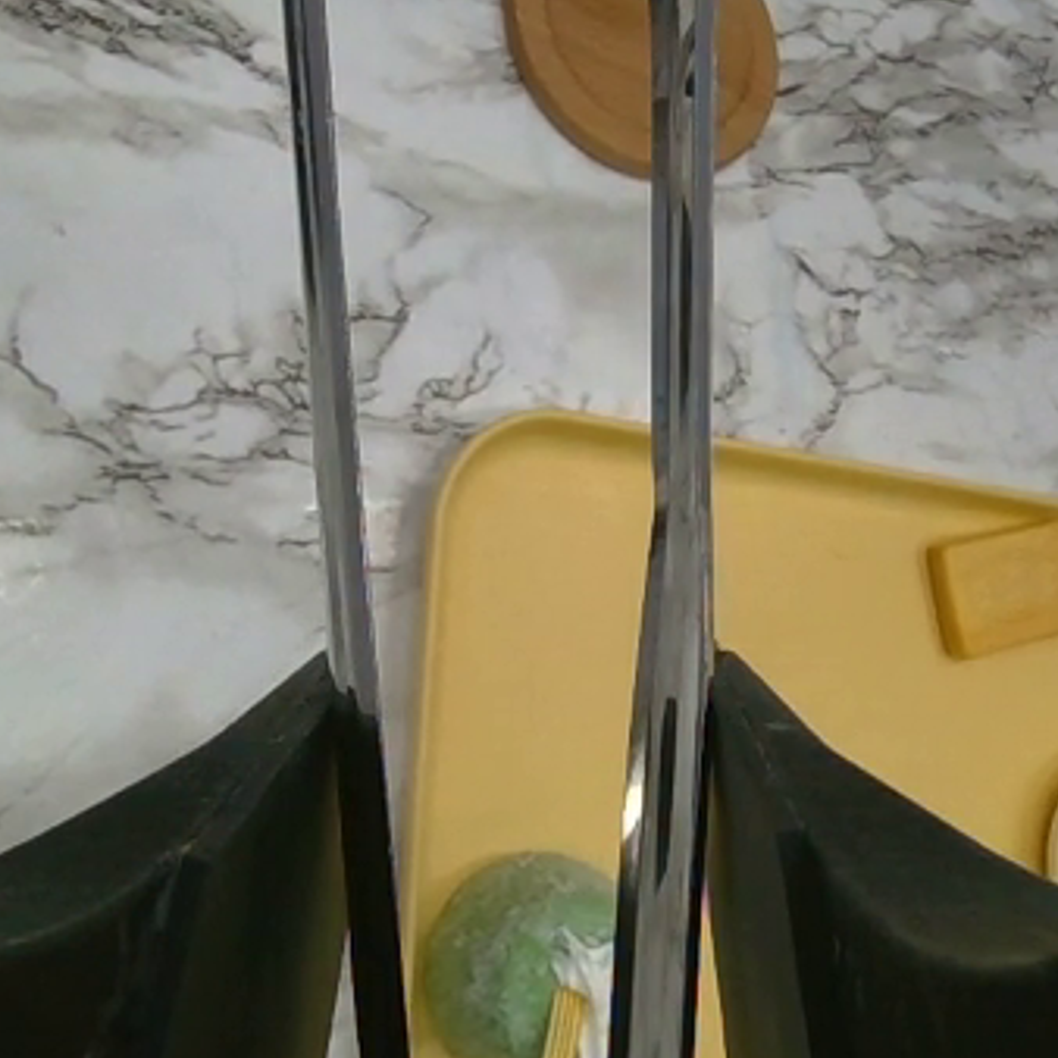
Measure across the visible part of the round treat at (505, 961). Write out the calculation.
Actual size ≈ 5.2 cm
Edge pixels: (455, 1056), (563, 855)
Size in pixels = √((563 - 455)² + (1056 - 855)²) = 228 px
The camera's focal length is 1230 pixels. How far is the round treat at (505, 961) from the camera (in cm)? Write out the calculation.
Distance from the camera = focal length · actual size / size in pixels = 1230 · 5.2 / 228 = 28.1 cm
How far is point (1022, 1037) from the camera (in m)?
0.047
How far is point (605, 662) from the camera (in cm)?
32.7
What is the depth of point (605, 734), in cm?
32.4
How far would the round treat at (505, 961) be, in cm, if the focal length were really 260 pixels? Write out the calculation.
Distance from the camera = focal length · actual size / size in pixels = 260 · 5.2 / 228 = 5.9 cm
